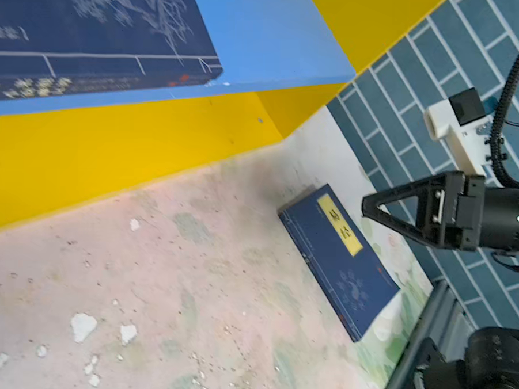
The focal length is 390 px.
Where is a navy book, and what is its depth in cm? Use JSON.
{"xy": [360, 288], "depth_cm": 53.9}
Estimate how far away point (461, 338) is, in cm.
72.0
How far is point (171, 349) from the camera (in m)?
0.327
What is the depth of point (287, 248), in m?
0.490
